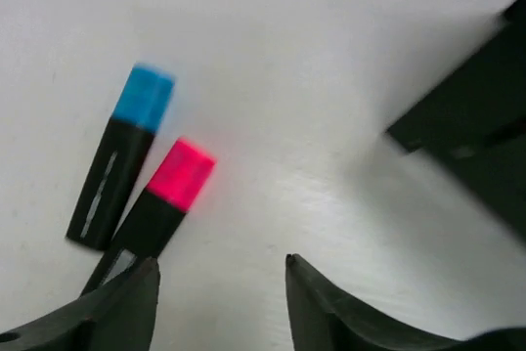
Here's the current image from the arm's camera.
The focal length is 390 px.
To tow the blue cap at <141, 106> further from the centre of the photo, which side of it should the rope be tied to, right or left?
left
In normalised coordinates running from -1 at the left edge to +1 at the right edge, is the pink cap at <178, 181>'s horizontal coordinate positive or negative?
negative
During a left-to-right gripper sweep in the camera's view, is the blue cap at <141, 106> reached after or before the gripper's present spot?
before
